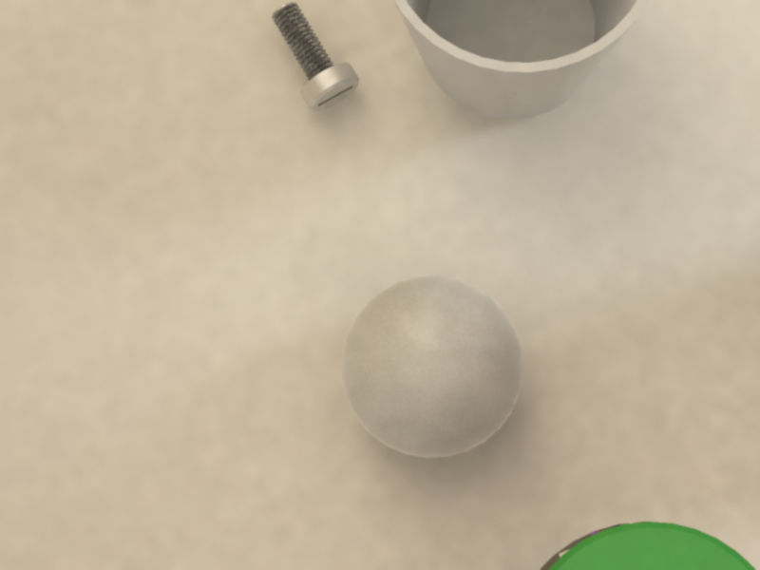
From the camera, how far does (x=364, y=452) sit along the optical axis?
1014mm

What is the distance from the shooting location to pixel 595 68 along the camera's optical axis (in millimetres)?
1003

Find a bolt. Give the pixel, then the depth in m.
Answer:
[314, 61], 1.033 m

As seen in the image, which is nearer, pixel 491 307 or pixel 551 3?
pixel 491 307

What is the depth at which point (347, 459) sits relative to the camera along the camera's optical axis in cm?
101.4

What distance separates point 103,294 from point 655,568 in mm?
237

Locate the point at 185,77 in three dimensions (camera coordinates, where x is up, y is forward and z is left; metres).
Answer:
(0.068, 1.046, 0.064)

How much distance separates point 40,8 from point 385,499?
0.657 ft

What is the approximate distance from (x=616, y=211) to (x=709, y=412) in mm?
73

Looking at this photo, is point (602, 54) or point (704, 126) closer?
point (602, 54)

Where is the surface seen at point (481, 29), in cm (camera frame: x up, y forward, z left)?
(8.4, 104.5, -3.3)

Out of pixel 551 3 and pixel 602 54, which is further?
pixel 551 3

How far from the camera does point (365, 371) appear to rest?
38.30 inches

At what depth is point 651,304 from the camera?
102.6cm

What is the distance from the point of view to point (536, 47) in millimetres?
1044

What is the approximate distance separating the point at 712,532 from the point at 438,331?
0.116 meters

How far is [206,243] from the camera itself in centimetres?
103.2

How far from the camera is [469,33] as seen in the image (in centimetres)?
104.5
